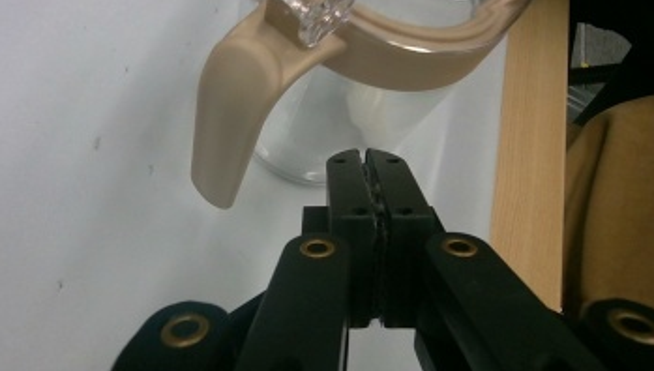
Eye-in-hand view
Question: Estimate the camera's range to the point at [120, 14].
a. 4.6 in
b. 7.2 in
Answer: b. 7.2 in

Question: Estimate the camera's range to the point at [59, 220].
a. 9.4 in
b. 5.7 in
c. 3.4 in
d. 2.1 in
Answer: b. 5.7 in

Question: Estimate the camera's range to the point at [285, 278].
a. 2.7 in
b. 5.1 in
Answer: a. 2.7 in

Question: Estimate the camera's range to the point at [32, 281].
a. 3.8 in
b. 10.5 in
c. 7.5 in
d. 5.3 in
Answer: d. 5.3 in

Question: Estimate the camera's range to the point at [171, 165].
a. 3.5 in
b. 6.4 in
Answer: b. 6.4 in

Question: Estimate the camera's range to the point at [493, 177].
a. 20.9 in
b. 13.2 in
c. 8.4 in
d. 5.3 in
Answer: c. 8.4 in

